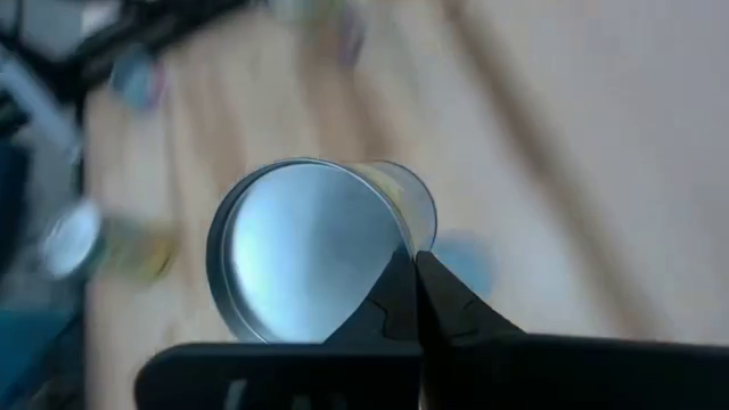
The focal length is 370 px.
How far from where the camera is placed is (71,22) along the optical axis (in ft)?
1.915

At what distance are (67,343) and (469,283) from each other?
44.7 cm

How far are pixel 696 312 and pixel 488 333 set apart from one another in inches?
10.75

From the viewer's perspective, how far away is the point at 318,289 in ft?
0.392

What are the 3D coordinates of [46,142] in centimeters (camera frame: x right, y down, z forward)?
(-48.3, -9.9, 54.2)

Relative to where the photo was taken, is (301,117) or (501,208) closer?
(501,208)

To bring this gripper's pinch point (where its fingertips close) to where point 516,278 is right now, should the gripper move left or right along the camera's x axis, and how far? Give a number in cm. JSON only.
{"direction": "right", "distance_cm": 11.8}

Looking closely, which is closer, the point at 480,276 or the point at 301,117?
the point at 480,276

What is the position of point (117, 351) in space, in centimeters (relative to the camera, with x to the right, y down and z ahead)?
(-28.0, 15.8, 40.4)

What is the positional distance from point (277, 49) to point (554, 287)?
16.75 inches

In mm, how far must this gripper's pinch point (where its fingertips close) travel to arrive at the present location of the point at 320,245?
29

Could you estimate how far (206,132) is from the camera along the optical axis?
468 mm

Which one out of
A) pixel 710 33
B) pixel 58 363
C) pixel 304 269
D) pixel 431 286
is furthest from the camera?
pixel 58 363

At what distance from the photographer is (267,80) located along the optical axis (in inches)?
18.38

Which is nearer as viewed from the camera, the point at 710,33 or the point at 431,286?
the point at 431,286

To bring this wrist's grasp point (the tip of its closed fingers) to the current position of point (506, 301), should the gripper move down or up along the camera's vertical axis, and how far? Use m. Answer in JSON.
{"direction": "down", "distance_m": 0.061}

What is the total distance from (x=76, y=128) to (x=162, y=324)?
13.54 inches

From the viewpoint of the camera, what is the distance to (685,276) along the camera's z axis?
0.818ft

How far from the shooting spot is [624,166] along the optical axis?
280 mm

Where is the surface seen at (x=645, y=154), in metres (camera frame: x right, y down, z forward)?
(0.211, -0.042, 0.278)

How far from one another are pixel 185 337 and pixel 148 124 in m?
0.297

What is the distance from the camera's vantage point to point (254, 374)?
3.3 centimetres

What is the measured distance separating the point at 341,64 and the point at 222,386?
453 millimetres

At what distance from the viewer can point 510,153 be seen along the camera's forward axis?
0.355m

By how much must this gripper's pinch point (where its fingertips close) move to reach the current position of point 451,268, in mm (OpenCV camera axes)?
(59, 31, 202)

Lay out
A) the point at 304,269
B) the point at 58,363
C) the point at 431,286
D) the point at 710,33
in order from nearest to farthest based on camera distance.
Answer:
1. the point at 431,286
2. the point at 304,269
3. the point at 710,33
4. the point at 58,363

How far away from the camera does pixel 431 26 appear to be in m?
0.425
